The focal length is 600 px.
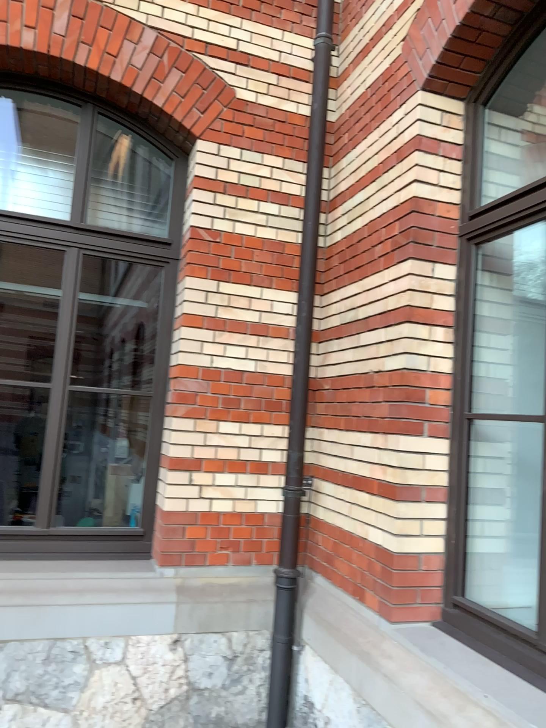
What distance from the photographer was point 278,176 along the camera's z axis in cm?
356

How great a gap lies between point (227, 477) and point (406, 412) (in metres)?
1.14

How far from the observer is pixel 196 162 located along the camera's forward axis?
11.2ft

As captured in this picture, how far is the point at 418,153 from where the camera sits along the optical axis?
2.81m

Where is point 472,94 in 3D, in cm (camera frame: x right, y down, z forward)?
(90, -119, 273)

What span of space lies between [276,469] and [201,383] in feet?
2.09

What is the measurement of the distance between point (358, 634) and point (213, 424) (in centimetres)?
131

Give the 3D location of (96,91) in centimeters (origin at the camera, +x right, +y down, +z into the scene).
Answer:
(-96, -146, 332)

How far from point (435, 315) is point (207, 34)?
84.8 inches

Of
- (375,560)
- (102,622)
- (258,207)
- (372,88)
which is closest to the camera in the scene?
(375,560)

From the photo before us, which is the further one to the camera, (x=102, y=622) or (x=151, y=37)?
(x=151, y=37)

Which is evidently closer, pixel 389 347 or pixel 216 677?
pixel 389 347

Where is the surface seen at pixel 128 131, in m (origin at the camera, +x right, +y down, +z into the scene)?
(-0.87, -1.35, 3.63)

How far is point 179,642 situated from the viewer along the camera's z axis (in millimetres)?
3072

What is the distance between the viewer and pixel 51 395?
3.29 m

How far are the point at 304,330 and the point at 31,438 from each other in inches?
62.9

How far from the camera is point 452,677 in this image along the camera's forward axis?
6.82 feet

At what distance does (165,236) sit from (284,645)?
2.38 meters

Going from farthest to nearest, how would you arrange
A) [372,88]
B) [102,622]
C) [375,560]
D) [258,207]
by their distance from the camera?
1. [258,207]
2. [372,88]
3. [102,622]
4. [375,560]

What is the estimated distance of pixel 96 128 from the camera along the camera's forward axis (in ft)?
11.9

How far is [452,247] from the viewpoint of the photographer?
2691 millimetres

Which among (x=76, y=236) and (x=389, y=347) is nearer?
(x=389, y=347)

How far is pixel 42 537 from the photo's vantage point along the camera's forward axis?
3.21 meters
